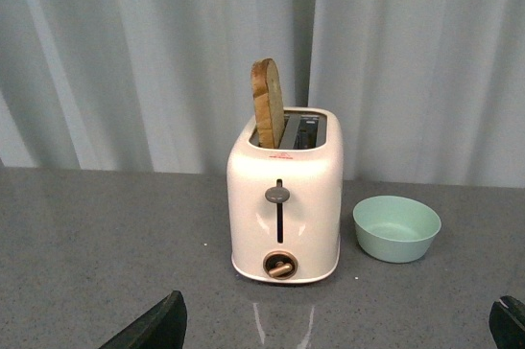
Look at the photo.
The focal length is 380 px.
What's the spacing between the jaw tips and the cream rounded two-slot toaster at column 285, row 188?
283 millimetres
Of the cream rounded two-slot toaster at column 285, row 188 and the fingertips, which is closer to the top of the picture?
the cream rounded two-slot toaster at column 285, row 188
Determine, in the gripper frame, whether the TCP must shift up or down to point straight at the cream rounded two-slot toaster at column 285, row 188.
down
